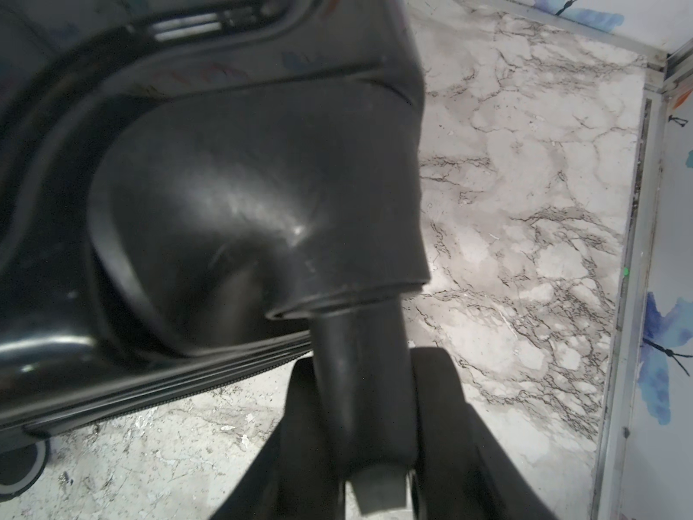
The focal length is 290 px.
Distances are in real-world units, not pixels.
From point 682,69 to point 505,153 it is eleven inches.
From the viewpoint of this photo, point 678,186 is thirteen inches away.
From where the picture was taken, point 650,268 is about thirteen inches away.
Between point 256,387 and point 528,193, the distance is fourteen inches.
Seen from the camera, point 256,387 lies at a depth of twelve inches.
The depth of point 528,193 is twelve inches.
